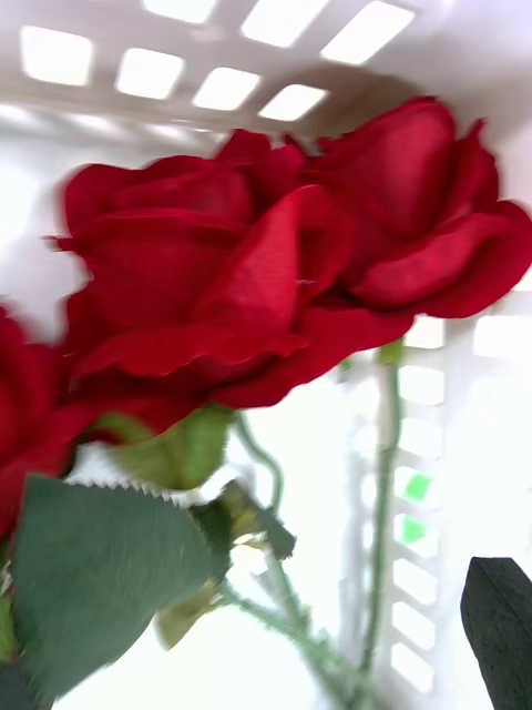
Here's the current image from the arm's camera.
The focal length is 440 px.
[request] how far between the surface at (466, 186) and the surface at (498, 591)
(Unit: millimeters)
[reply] About 106 mm, straight-line.
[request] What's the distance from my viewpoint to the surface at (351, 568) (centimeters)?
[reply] Estimated at 21.7 cm.
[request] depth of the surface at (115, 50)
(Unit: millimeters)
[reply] 107 mm or so.
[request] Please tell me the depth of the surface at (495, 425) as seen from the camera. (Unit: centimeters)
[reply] About 17.5 cm from the camera.
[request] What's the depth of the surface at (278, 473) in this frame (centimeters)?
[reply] It's roughly 19.0 cm from the lens.
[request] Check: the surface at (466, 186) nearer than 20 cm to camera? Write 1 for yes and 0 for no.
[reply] 1
